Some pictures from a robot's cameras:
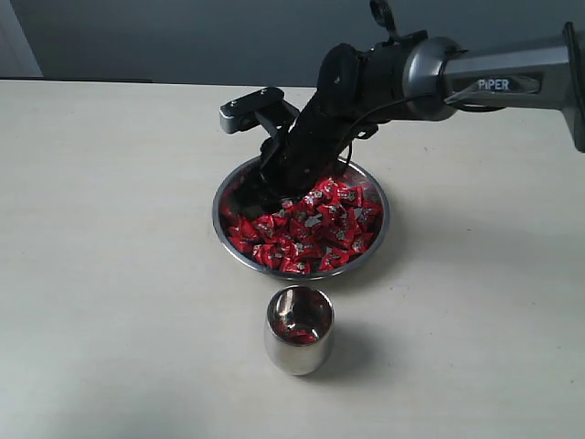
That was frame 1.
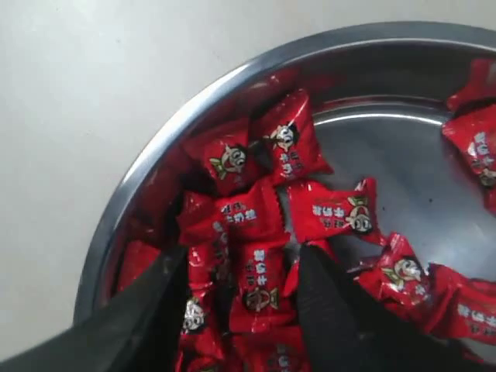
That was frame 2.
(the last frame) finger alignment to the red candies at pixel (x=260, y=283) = right 0.6 cm, down 2.5 cm
